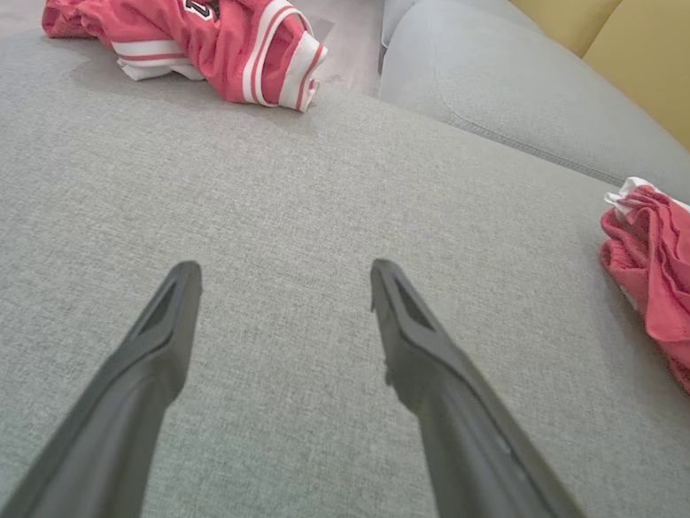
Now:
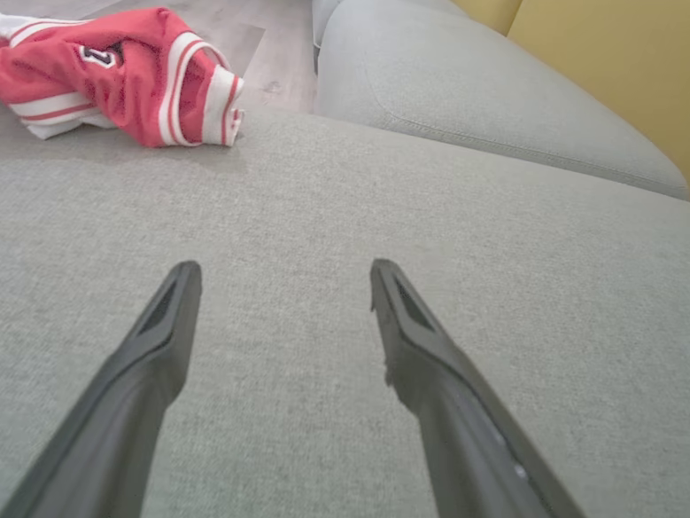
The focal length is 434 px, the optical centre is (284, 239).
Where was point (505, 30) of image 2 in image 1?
[581, 52]
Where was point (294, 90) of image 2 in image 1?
[355, 85]
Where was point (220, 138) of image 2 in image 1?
[295, 102]
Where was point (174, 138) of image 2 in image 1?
[253, 96]
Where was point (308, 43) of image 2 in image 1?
[376, 42]
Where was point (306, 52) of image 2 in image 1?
[372, 51]
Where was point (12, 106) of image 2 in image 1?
[114, 45]
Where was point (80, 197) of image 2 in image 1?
[165, 132]
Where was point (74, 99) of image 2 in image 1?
[170, 47]
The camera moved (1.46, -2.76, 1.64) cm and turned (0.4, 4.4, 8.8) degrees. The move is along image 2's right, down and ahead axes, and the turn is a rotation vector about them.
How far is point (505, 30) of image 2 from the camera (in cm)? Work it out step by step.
Match in image 1: (581, 52)
Lens distortion: small
Without the rotation = (581, 52) rotated by (-0.4, -4.4, -8.8) degrees = (504, 25)
Shift in y = 25 − 30 = -5 px, too small to triangulate
Depth by eye ≈ 152.8 cm
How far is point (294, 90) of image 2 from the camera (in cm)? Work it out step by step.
Match in image 1: (355, 85)
Lens distortion: small
Without the rotation = (355, 85) rotated by (-0.4, -4.4, -8.8) degrees = (297, 83)
Shift in y = 83 − 90 = -7 px, too small to triangulate
Depth by eye ≈ 158.5 cm
